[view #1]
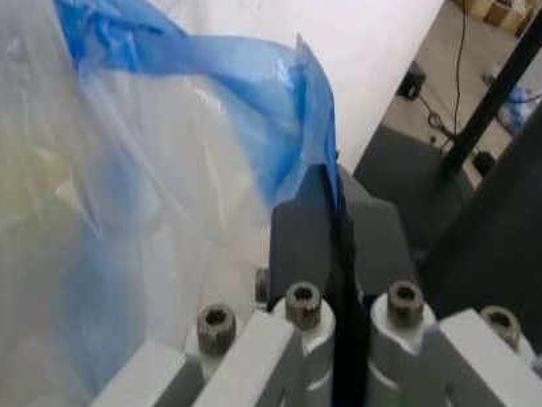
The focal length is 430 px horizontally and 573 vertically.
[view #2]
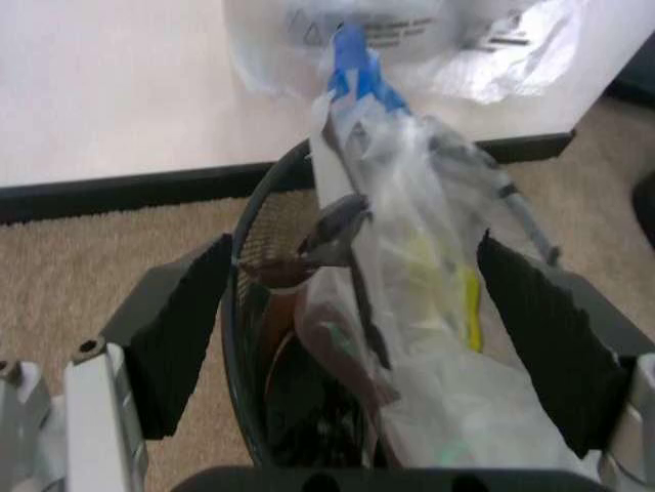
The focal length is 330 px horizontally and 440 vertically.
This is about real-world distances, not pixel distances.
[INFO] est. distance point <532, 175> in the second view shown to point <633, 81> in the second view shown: 0.372 m
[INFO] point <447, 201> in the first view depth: 1.266 m
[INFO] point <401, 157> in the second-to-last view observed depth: 1.280 m
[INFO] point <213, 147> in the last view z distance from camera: 0.445 m
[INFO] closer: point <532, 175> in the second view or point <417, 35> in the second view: Point <417, 35> in the second view
